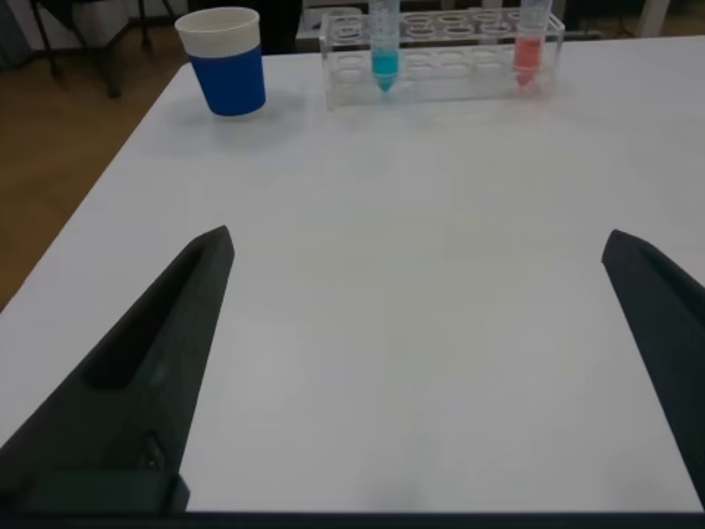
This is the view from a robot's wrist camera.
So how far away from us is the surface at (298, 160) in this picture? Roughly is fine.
434 mm
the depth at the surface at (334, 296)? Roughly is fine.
310 mm
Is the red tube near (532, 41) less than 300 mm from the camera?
no
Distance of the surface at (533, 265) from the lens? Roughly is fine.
316 mm
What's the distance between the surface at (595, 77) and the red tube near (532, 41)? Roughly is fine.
123 mm
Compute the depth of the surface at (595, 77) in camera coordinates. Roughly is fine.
522 mm
